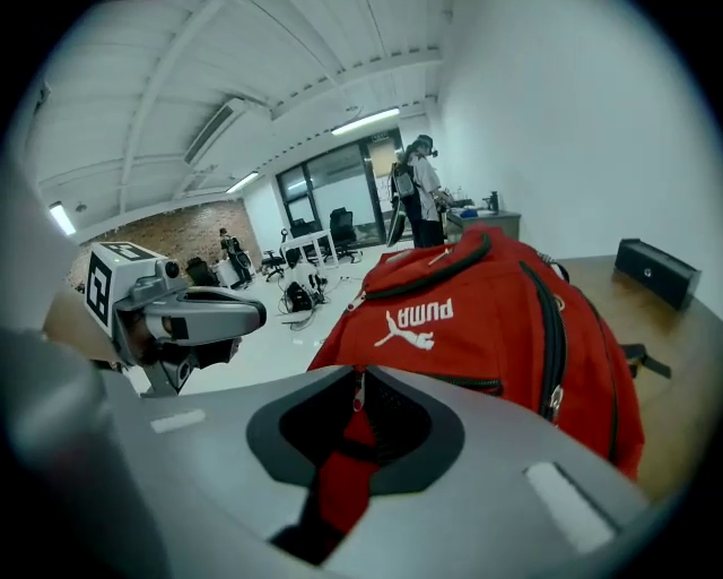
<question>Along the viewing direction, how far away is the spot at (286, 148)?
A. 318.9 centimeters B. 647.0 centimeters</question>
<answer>A</answer>
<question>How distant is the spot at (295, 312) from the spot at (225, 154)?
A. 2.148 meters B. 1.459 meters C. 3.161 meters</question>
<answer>C</answer>
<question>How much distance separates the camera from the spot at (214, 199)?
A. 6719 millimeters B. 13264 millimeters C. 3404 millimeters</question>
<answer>C</answer>
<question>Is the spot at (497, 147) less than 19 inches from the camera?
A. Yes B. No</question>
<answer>B</answer>
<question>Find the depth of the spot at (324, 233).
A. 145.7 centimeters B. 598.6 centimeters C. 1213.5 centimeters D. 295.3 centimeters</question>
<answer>D</answer>
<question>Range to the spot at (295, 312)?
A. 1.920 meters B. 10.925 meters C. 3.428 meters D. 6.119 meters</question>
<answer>A</answer>
